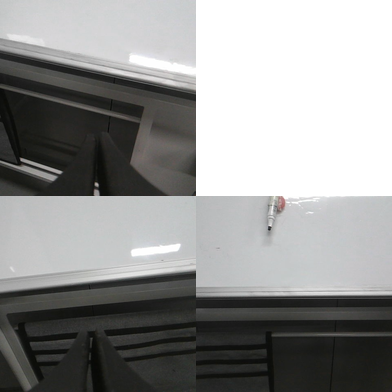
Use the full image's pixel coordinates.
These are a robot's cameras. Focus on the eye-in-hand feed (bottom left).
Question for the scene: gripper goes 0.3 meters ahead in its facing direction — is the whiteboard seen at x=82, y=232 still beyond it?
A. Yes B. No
B. No
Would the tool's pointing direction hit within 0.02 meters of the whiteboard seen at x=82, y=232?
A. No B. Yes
A. No
